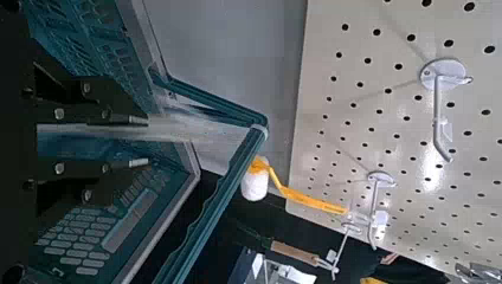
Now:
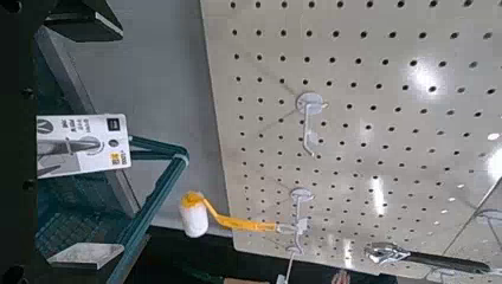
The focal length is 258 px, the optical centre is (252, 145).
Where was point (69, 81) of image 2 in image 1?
[133, 12]
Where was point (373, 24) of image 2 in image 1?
out of view
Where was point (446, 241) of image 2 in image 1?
out of view
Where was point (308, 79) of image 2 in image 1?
[454, 40]
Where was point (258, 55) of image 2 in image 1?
out of view
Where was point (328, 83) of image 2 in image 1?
[487, 49]
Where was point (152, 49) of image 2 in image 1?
out of view
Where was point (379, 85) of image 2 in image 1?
out of view
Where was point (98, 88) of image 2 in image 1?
[163, 18]
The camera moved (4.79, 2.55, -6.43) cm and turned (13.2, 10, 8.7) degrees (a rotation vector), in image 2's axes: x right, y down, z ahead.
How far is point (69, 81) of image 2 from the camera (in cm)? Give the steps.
Same point in image 1: (133, 12)
Lens distortion: small
With the camera's turn undone = (133, 12) rotated by (-13.2, -10, -8.7) degrees = (71, 93)
Shift in y = 93 - 81 = 12 px
Pixels from centre = 93 - 145 = -52 px
Depth = (focal length × move down - pixels from centre × move ahead) / shift = (258 × 2.55 - (-52) × (-6.43)) / 12 = (657.9 - 334.36) / 12 = 323.54 / 12 = 27.0 cm
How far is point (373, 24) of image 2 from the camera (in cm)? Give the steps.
Same point in image 1: out of view, so can't triangulate
Depth by eye ≈ 26.8 cm
